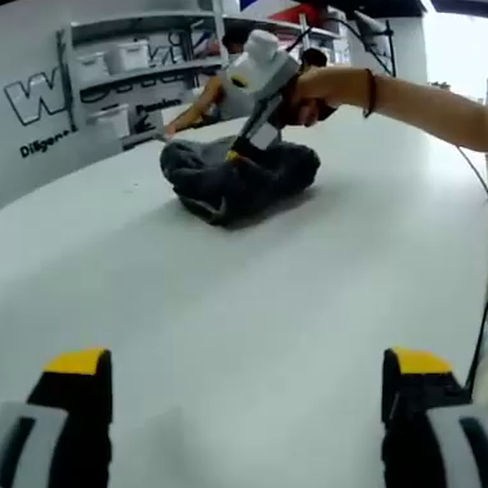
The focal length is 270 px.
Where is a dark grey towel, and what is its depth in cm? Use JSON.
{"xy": [224, 191], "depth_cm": 31.2}
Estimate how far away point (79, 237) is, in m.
0.35
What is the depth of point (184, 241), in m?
0.31
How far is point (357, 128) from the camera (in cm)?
82.8
